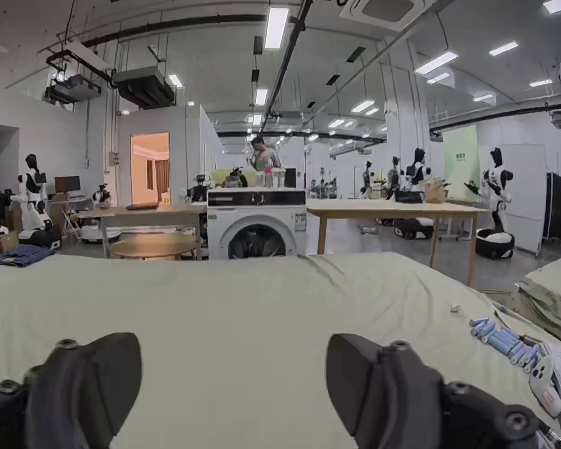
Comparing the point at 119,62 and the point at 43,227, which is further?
the point at 119,62

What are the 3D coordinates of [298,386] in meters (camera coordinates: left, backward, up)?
(-0.039, -0.328, -0.252)

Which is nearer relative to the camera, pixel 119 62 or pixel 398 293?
pixel 398 293

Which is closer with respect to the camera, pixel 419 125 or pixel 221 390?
pixel 221 390

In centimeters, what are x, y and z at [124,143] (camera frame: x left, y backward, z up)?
(414.3, -536.0, 225.7)

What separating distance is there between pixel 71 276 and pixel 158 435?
746mm

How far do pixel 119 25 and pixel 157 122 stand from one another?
2.848 meters

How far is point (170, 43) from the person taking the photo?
5111mm

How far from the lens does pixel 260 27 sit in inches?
202.03

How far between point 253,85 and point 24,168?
804.9 cm

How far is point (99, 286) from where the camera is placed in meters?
0.596

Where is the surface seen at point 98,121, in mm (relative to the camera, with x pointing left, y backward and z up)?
(4447, -4523, 2697)

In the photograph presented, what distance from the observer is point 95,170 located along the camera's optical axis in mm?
4685

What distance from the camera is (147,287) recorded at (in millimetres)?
643

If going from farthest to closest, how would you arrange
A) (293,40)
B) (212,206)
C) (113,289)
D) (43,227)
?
(293,40) > (43,227) > (212,206) > (113,289)

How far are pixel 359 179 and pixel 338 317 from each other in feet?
24.587

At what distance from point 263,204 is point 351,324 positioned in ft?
3.190

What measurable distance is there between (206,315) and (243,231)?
0.935 metres

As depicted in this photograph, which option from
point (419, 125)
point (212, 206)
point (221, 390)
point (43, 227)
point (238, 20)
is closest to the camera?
point (221, 390)

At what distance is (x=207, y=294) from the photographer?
0.638 meters

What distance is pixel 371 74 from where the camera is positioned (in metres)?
6.701

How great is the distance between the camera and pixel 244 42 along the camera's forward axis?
5.806 metres

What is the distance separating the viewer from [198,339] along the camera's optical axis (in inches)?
16.82
